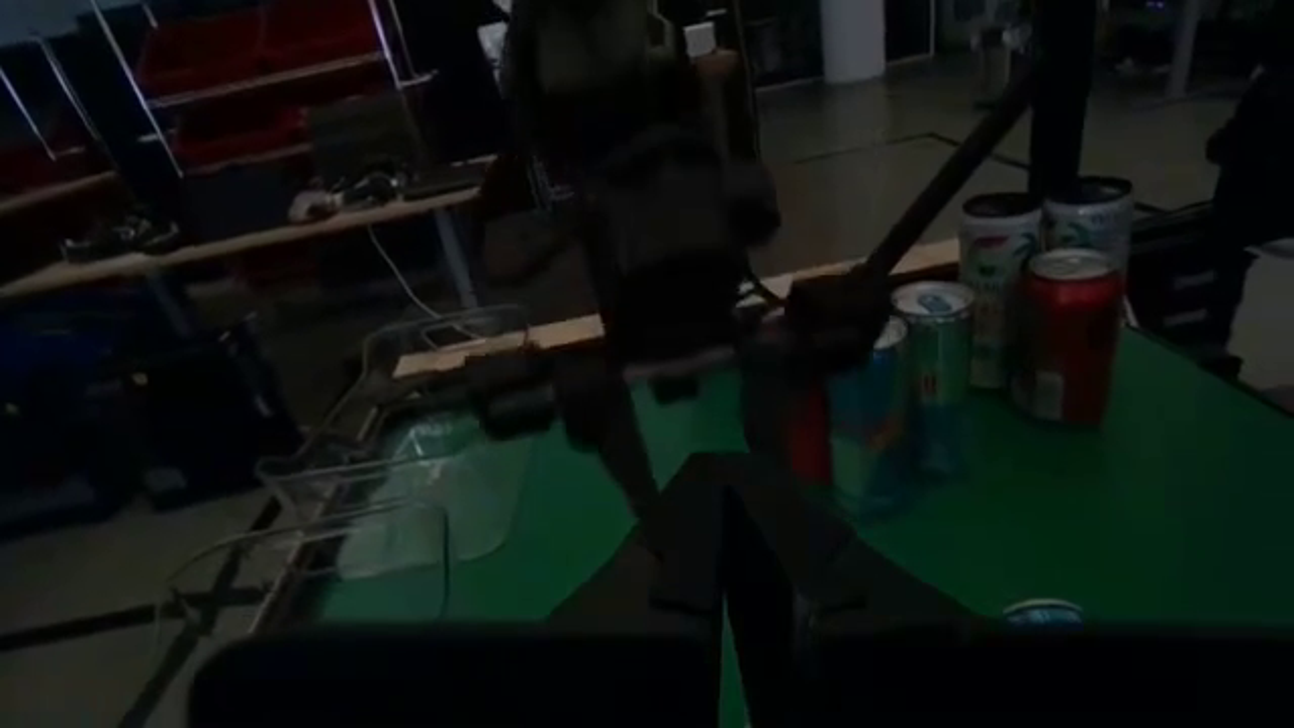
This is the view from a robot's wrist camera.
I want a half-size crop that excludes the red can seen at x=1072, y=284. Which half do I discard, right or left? Right
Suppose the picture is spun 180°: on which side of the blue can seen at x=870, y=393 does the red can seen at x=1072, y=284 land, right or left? Left
